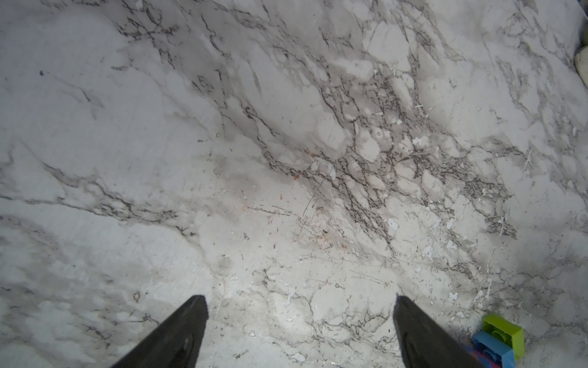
the lime green brick depth along approach from the gripper tips = 8.2 cm.
the lime green brick sideways correction = 24.6 cm right.
gripper-frame up/down to the lime green brick = 16.3 cm down.
